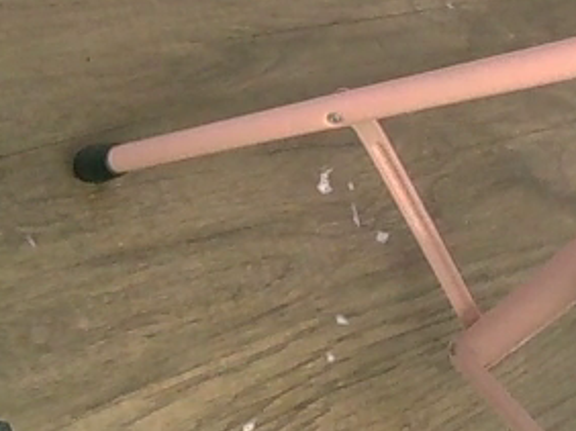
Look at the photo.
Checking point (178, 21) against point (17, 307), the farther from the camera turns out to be point (178, 21).
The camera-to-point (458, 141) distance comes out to 53 cm.
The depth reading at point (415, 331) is 43 cm.
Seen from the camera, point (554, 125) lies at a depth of 57 cm.
